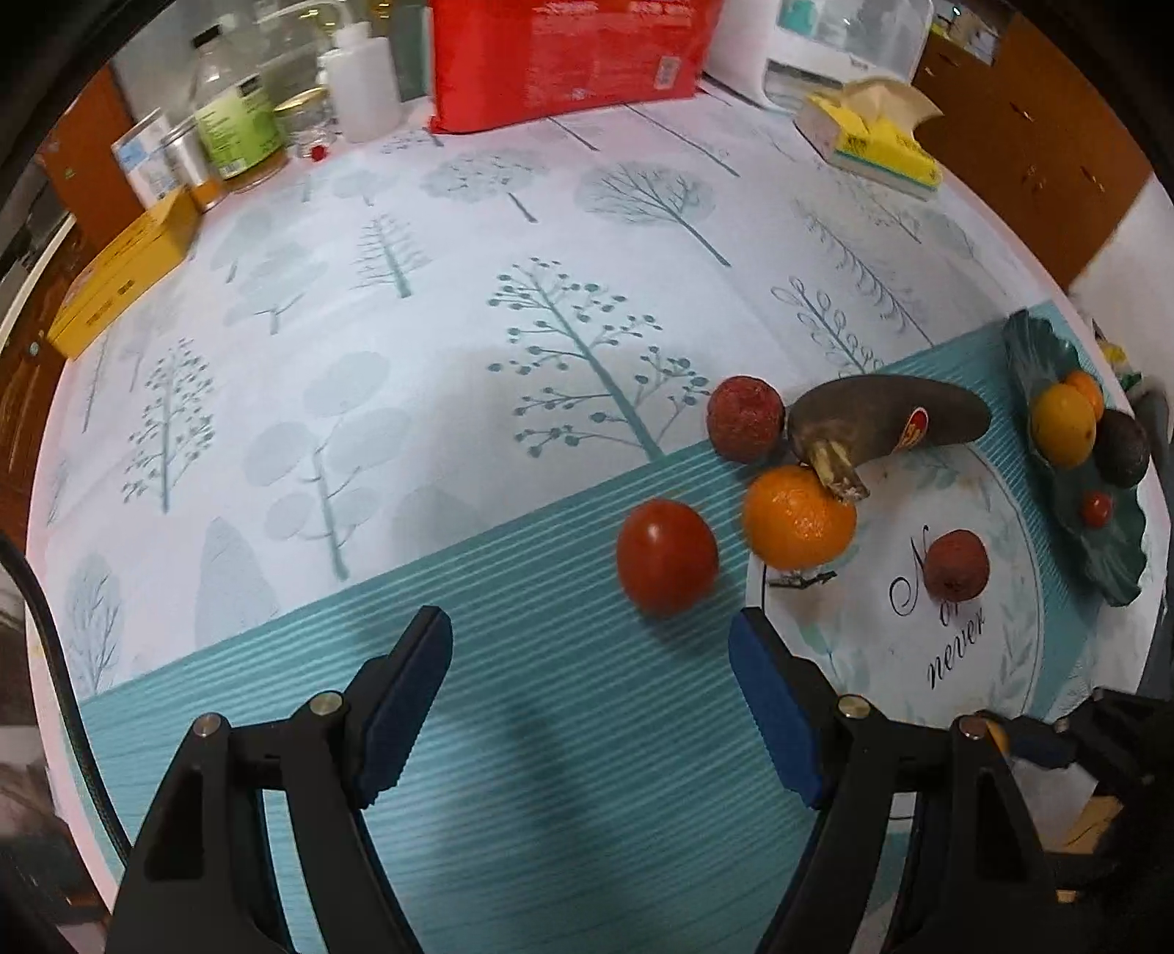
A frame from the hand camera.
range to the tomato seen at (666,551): 13 cm
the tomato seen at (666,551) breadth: 3 cm
